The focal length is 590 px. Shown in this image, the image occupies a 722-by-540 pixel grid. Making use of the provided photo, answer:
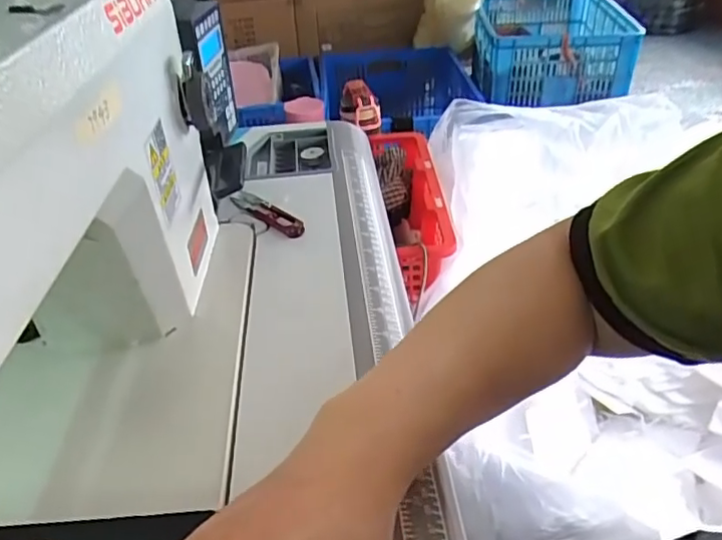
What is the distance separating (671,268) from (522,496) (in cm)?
34.7

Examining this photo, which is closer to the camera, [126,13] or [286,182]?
[126,13]

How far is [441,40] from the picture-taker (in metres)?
1.905

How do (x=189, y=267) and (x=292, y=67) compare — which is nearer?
(x=189, y=267)

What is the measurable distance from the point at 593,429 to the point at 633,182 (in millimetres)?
474

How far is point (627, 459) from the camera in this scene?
0.698 metres

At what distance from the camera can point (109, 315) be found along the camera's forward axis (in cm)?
39.4

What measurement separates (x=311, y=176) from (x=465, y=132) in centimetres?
45.1

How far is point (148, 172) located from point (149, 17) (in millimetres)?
110

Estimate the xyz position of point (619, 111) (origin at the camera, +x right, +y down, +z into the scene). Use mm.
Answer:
(390, -240, 898)

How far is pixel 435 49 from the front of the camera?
202.7 centimetres

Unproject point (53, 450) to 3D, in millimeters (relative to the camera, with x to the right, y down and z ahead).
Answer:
(-176, 103, 339)

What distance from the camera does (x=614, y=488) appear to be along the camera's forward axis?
659 mm

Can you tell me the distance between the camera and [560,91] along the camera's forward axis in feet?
5.454

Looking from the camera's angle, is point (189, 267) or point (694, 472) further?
point (694, 472)

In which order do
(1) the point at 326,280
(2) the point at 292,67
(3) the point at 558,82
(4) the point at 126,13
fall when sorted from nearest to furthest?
1. (4) the point at 126,13
2. (1) the point at 326,280
3. (3) the point at 558,82
4. (2) the point at 292,67

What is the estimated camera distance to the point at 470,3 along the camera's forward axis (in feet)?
5.961

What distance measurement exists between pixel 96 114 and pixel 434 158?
2.334 ft

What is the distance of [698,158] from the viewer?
0.313m

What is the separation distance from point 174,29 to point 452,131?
596 millimetres

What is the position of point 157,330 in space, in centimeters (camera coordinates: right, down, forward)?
(-14.0, 4.1, 40.7)

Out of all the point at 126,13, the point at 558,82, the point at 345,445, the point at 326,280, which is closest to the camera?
the point at 345,445

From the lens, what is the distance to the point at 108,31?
0.313 metres
